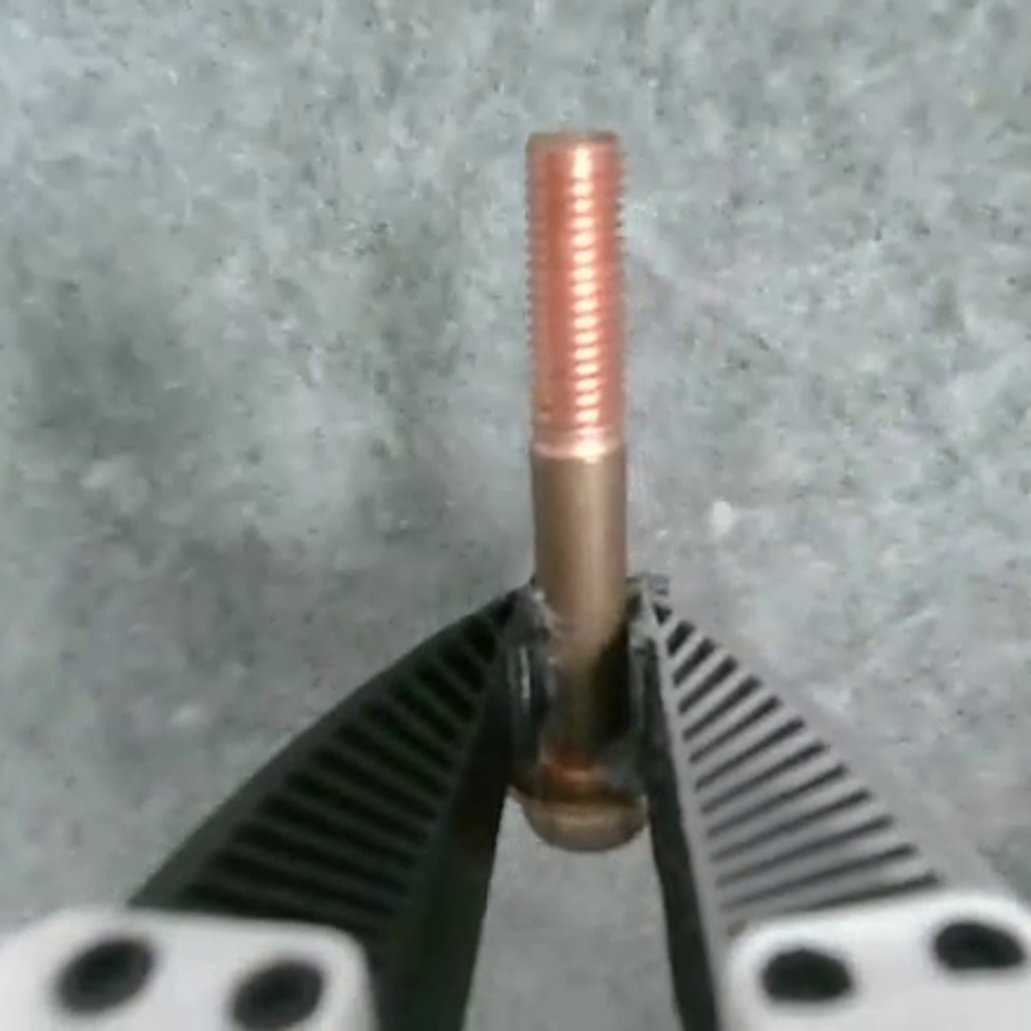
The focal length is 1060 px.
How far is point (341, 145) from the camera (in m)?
0.161
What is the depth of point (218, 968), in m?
0.072
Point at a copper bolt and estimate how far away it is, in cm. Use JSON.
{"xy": [571, 166], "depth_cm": 10.2}
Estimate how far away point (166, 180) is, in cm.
16.9
